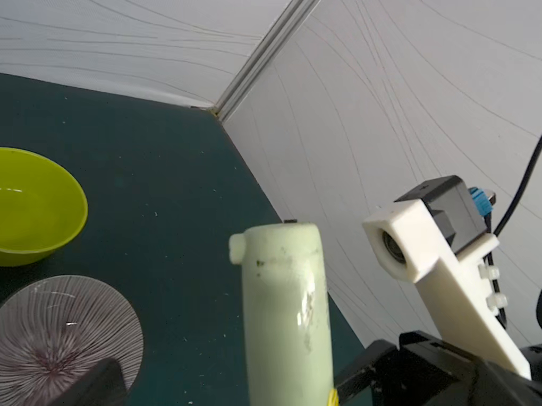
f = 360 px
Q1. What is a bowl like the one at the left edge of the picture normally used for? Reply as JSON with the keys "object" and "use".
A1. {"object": "bowl", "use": "holding food"}

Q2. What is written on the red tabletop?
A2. The tabletop is dark green, with no visible writing.

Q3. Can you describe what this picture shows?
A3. A yellow-green bowl and a round dish with a radiating line pattern sit on a dark green surface, with a pale green cylindrical object and a white and black mechanical part in front of white patterned walls.

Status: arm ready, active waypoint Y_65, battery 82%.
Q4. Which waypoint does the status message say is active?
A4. The active waypoint is Y_65.

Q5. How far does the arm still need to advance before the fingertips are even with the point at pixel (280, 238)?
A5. Roughly 1.9 inches

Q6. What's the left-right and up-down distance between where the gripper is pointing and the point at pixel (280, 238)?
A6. Left 0.2 inches, up 0.3 inches

